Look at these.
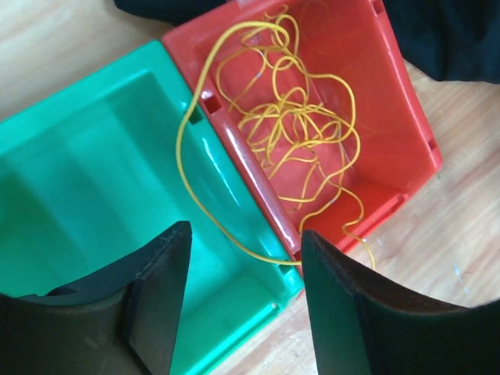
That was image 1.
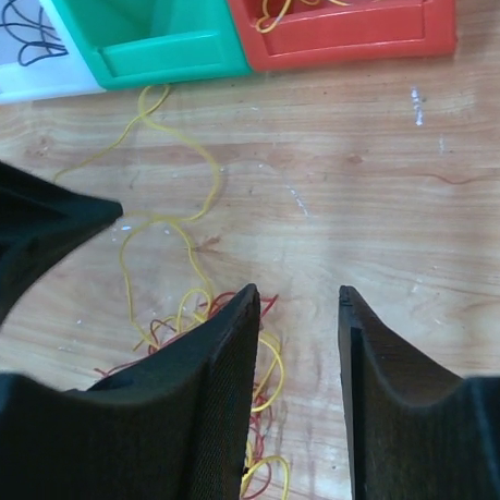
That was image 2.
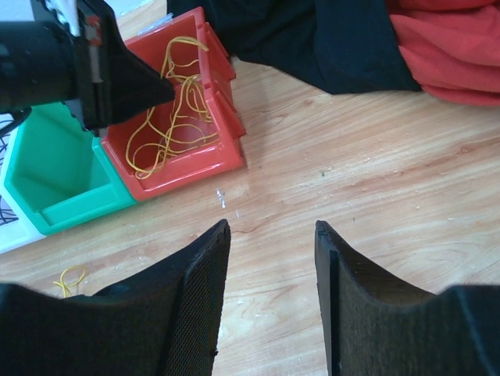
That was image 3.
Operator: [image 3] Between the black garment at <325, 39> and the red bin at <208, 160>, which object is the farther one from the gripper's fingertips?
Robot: black garment
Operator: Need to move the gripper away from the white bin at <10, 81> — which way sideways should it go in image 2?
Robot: right
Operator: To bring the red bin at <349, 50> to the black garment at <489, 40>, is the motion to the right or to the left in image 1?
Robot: right
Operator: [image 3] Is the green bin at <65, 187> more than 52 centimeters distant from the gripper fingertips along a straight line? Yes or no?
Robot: No
